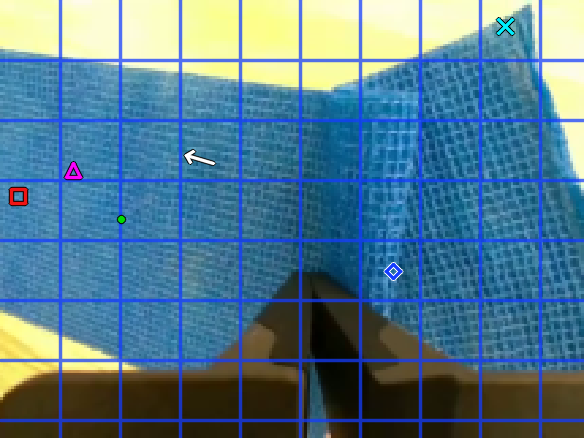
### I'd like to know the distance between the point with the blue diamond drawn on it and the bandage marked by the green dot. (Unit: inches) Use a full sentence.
The point with the blue diamond drawn on it and the bandage marked by the green dot sit about 3.6 inches from each other.

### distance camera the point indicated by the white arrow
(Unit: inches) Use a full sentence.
The point indicated by the white arrow has a depth from the camera of 4.8 inches.

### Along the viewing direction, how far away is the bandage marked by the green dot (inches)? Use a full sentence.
The distance between the lens and the bandage marked by the green dot is 5.2 inches.

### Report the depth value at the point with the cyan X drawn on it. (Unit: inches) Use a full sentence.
Along the camera's viewing axis, the point with the cyan X drawn on it is 3.6 inches out.

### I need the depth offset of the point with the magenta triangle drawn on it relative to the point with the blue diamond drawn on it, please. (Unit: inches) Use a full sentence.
The difference in camera distance, the point with the magenta triangle drawn on it minus the point with the blue diamond drawn on it, is 1.4 inches.

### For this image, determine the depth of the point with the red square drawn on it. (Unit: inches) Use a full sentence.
The camera is separated from the point with the red square drawn on it by 5.7 inches.

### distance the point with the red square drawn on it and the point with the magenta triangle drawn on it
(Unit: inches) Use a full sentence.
Going straight from the point with the red square drawn on it to the point with the magenta triangle drawn on it covers 1.2 inches.

